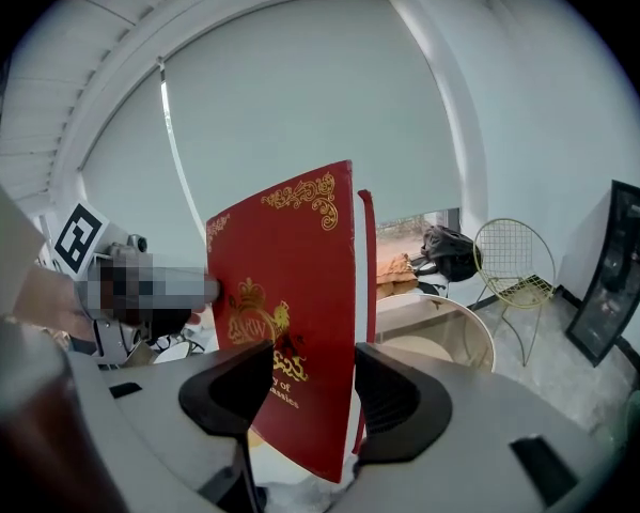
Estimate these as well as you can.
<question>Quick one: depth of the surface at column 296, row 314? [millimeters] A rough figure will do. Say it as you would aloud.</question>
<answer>ninety-four millimetres</answer>
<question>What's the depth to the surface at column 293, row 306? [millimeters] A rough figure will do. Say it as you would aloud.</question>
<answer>ninety-four millimetres</answer>
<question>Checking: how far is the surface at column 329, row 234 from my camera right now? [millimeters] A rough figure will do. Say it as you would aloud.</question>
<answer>eighty-six millimetres</answer>
